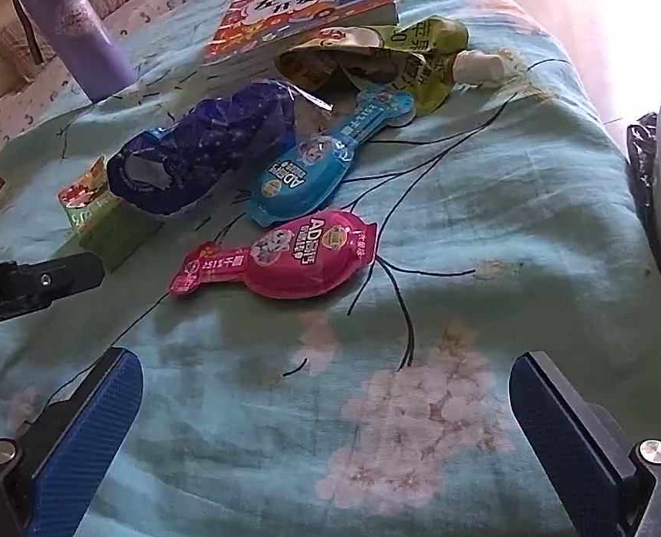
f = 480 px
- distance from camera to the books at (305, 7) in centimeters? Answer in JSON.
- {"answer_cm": 34.9}
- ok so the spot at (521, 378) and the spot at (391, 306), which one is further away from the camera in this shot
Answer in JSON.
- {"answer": "spot at (391, 306)"}
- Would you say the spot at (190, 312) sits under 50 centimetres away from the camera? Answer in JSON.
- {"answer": true}
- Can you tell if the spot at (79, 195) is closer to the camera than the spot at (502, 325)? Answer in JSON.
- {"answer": false}
